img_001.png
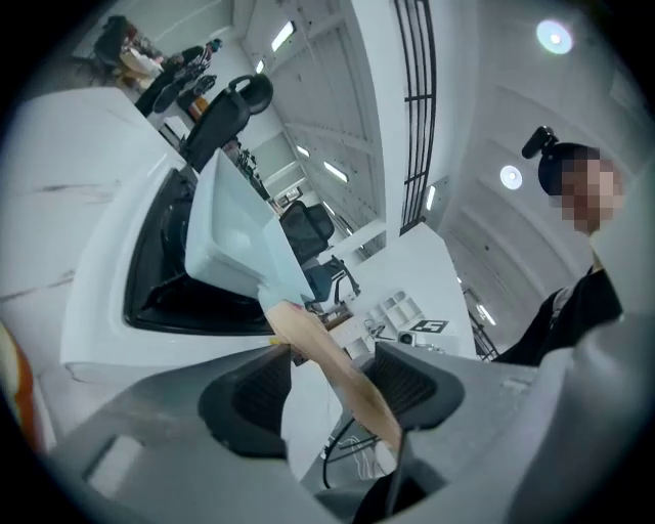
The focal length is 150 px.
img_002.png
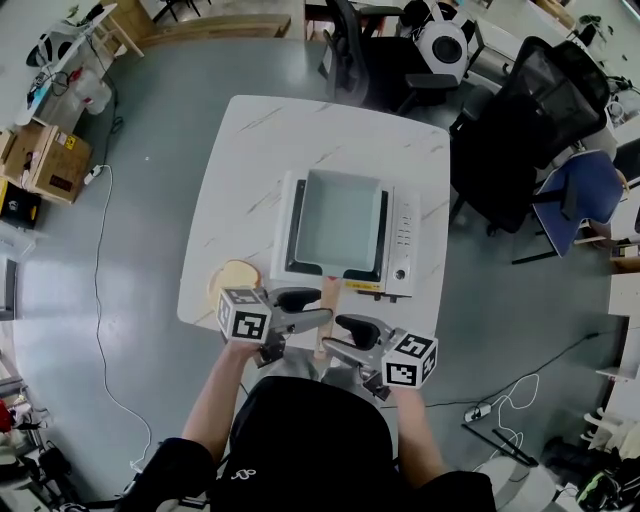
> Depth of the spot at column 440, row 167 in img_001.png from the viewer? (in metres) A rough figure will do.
2.7 m
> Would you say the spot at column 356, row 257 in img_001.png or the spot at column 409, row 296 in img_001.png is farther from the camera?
the spot at column 356, row 257 in img_001.png
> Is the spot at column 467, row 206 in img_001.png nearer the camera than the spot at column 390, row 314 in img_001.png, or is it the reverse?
the spot at column 390, row 314 in img_001.png
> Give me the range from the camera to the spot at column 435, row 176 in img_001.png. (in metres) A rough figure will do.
2.9 m
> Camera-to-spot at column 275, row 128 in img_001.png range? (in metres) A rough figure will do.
4.2 m
